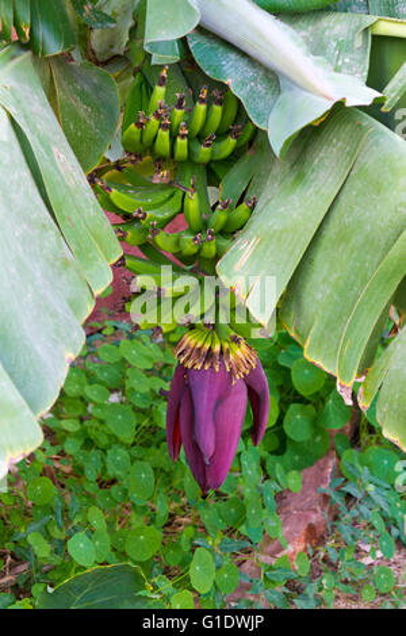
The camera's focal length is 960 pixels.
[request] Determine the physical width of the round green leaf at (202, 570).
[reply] 0.05 m
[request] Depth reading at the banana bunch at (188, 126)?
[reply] 1.57 m
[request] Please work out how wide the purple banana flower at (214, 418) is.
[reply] 0.17 m
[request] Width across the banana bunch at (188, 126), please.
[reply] 0.21 m
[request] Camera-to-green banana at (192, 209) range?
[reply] 1.56 m
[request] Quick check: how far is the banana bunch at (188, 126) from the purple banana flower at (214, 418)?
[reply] 0.48 m
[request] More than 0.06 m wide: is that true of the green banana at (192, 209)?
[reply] no
